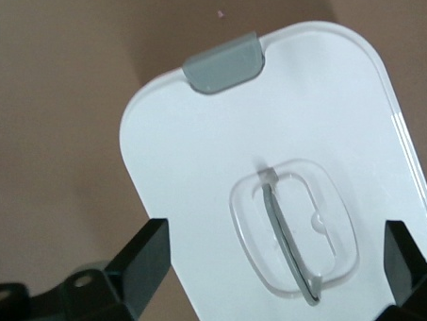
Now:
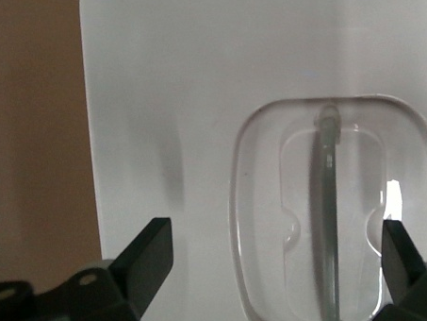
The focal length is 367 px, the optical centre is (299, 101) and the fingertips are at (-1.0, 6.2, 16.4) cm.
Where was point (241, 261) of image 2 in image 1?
[255, 263]
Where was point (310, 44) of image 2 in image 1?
[248, 145]
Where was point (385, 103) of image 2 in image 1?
[297, 160]
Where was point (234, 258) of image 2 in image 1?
[250, 262]
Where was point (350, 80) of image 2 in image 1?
[274, 156]
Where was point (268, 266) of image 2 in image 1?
[269, 260]
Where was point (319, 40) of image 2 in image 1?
[251, 142]
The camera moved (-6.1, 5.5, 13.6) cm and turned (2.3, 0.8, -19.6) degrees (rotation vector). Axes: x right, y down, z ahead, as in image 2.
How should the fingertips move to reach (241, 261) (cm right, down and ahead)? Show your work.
Match in image 1: (255, 263)
Lens distortion: small
Corrected for the turn = (255, 263) rotated by (-2.3, -0.8, 19.6) degrees = (194, 255)
Parallax in x = 194 - 241 = -47 px
Pixels from centre = 194 - 299 = -105 px
Depth = (focal length * move right - pixels from centre * move ahead) / parallax = (367 * (-6.1) - (-105) * 13.6) / (-47) = (-2238.7 - (-1428)) / (-47) = -810.7 / (-47) = 17.2 cm
Right of the camera = (x - centre x) * depth / focal length = (241 - 299) * 17.2 / 367 = -2.7 cm
Down from the camera = (y - centre y) * depth / focal length = (261 - 101) * 17.2 / 367 = 7.5 cm
From the fingertips = (right, down, depth) - fingertips = (-2.7, 7.5, 17.2) - (-1.0, 6.2, 16.4) = (-1.7, 1.3, 0.8) cm
Would closing now pinch that exact spot? maybe
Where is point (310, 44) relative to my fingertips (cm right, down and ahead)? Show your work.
Match in image 1: (248, 145)
Lens distortion: small
Corrected for the turn = (248, 145) rotated by (-2.3, -0.8, 19.6) degrees = (228, 139)
Parallax in y = 139 - 44 = 95 px
Pixels from centre = 139 - 101 = 38 px
Depth = (focal length * move down - pixels from centre * move ahead) / parallax = (367 * 5.5 - 38 * 13.6) / 95 = (2018.5 - 516.8) / 95 = 1501.7 / 95 = 15.8 cm
Right of the camera = (x - centre x) * depth / focal length = (310 - 299) * 15.8 / 367 = 0.5 cm
Down from the camera = (y - centre y) * depth / focal length = (44 - 101) * 15.8 / 367 = -2.5 cm
From the fingertips = (right, down, depth) - fingertips = (0.5, -2.5, 15.8) - (-1.0, 6.2, 16.4) = (1.5, -8.7, -0.6) cm
Would closing now pinch that exact spot? no
